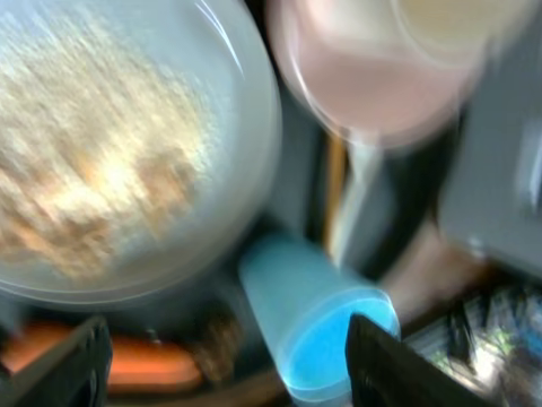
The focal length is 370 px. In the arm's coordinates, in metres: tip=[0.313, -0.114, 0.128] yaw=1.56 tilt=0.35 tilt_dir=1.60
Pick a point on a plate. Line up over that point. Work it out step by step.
Plate: at (230, 126)
Where the gripper would land: (156, 181)
Gap right in the image ≈ 0.049 m
Gap up in the image ≈ 0.021 m
Image right, in the arm's axes = (cos(yaw), sin(yaw)) = (cos(1.56), sin(1.56)) = (0.011, 1.000)
Image up, in the arm's axes = (-sin(yaw), cos(yaw)) = (-1.000, 0.011)
Move = gap right × image right + gap up × image up = 0.049 × (0.011, 1.000) + 0.021 × (-1.000, 0.011) = (-0.020, 0.049) m
Target = tip + move = (0.313, -0.114) + (-0.020, 0.049) = (0.293, -0.065) m
Length of the move = √((-0.020)² + 0.049²) = 0.053 m
Lined up already (within 0.02 m)? 0.053 ≥ 0.02, so no
